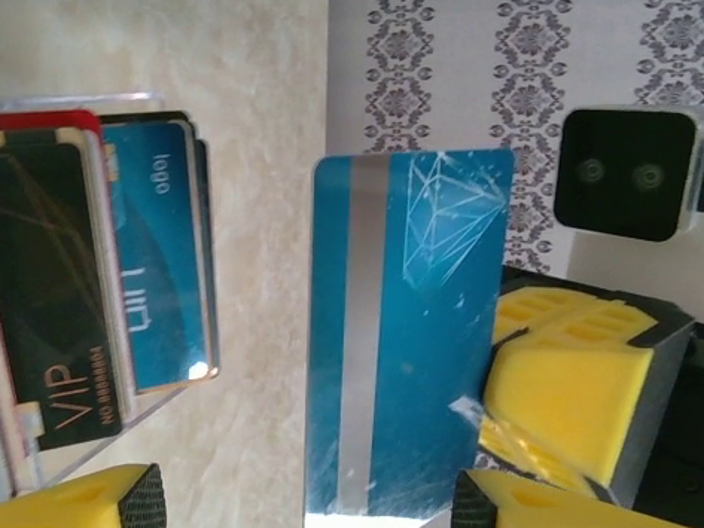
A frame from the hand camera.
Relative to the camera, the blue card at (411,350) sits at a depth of 12 cm.
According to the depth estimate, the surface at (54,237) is 14 cm from the camera.
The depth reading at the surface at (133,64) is 27 cm.
